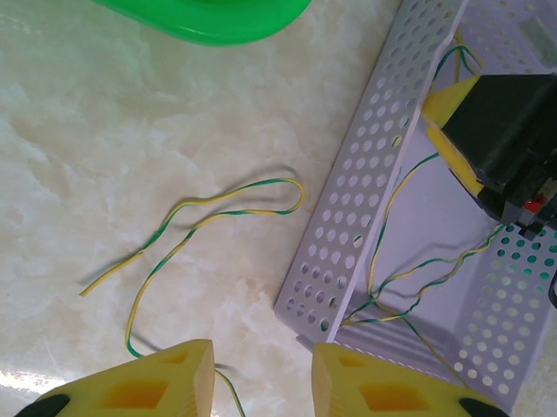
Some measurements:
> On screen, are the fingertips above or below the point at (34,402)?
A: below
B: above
B
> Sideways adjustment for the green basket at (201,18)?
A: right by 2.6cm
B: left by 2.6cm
B
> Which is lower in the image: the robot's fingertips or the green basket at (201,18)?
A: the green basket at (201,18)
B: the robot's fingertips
B
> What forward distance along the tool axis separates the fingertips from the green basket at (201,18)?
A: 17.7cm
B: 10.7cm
B
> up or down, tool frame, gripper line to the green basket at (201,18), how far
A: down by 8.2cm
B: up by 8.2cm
B
